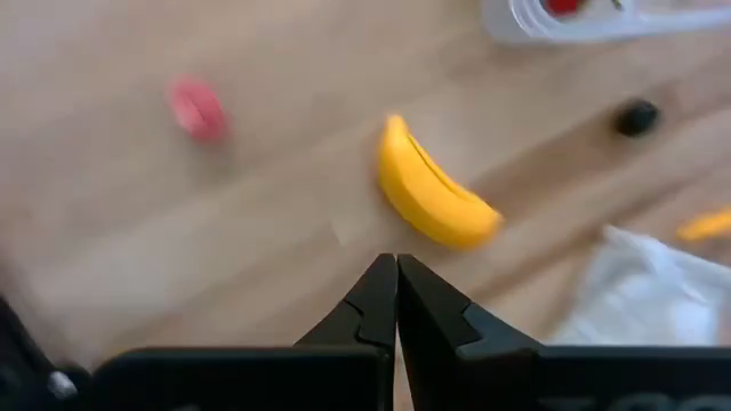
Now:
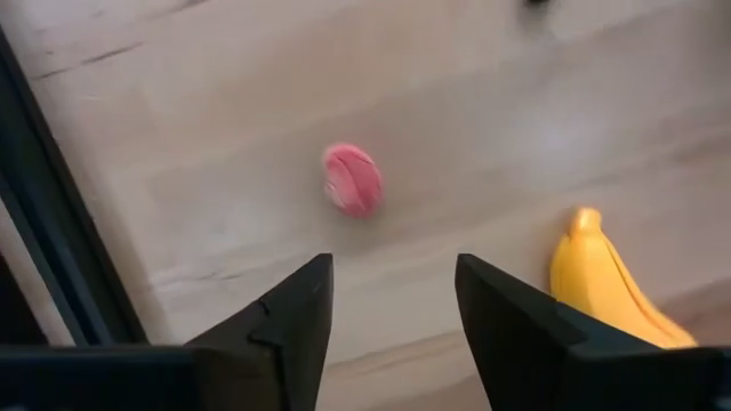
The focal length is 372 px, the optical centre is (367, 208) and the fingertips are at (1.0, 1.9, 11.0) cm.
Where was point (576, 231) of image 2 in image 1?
[386, 134]
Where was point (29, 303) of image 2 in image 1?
out of view
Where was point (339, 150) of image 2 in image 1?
[181, 82]
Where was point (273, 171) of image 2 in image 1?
[125, 114]
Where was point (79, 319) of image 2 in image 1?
out of view
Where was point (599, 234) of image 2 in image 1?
[403, 133]
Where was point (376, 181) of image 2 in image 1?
[218, 106]
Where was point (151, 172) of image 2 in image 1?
out of view
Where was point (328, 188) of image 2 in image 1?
[177, 117]
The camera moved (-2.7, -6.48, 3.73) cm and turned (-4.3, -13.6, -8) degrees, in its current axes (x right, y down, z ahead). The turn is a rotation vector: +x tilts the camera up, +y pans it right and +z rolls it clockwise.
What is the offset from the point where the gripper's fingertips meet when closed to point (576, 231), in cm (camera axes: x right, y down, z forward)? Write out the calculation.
Match in image 1: (386, 134)
Lens distortion: small
Corrected for the turn = (386, 134) rotated by (4.3, 13.6, 8) degrees = (491, 110)
Shift in y = 110 - 231 = -121 px
Pixels from centre = 110 - 208 = -98 px
Depth = (focal length * move down - pixels from centre * move ahead) / shift = (372 * (-6.48) - (-98) * 3.73) / (-121) = (-2410.56 - (-365.54)) / (-121) = -2045.02 / (-121) = 16.9 cm
Right of the camera = (x - centre x) * depth / focal length = (576 - 367) * 16.9 / 372 = 9.5 cm
Down from the camera = (y - centre y) * depth / focal length = (231 - 208) * 16.9 / 372 = 1.0 cm
Offset = (right, down, depth) - fingertips = (9.5, 1.0, 16.9) - (1.0, 1.9, 11.0) = (8.5, -0.9, 5.9) cm
Between the fingers? no
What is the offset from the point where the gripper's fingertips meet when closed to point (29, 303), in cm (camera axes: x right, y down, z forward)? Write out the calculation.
Match in image 1: out of view, so can't triangulate
Depth by eye: about 19.8 cm
Right of the camera: about -18.3 cm
Down from the camera: about 5.1 cm
Offset = (right, down, depth) - fingertips = (-18.3, 5.1, 19.8) - (1.0, 1.9, 11.0) = (-19.3, 3.2, 8.8) cm
Between the fingers? no
